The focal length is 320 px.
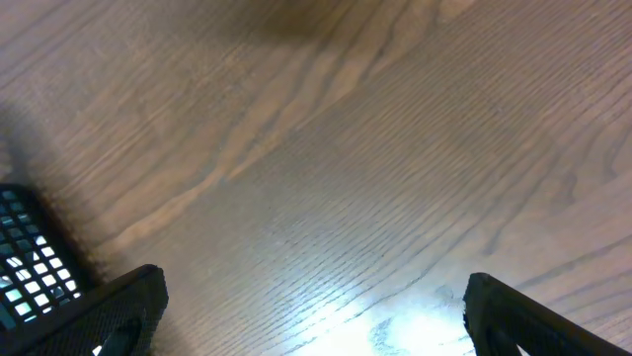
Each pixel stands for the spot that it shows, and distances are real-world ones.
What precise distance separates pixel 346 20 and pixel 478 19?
106 mm

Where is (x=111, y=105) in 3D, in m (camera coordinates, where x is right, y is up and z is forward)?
(-0.184, 0.065, 0.289)

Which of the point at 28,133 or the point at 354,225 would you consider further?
the point at 28,133

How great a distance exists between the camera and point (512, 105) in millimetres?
258

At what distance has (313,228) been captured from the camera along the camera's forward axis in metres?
0.28

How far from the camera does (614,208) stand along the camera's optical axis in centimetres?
25.5

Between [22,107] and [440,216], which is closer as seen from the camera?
[440,216]

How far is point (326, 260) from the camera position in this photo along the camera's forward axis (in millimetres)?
281

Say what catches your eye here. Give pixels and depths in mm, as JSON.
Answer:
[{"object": "black tray", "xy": [24, 258], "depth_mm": 260}]

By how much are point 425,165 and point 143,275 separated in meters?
0.23

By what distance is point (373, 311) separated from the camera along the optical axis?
0.920 feet

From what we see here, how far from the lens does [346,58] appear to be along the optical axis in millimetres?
267

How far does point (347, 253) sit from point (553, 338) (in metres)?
0.22

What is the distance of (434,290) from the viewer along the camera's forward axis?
0.27 metres

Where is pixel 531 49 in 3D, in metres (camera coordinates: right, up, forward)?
(0.174, 0.101, 0.253)

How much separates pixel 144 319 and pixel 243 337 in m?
0.24

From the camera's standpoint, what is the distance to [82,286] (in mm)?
291
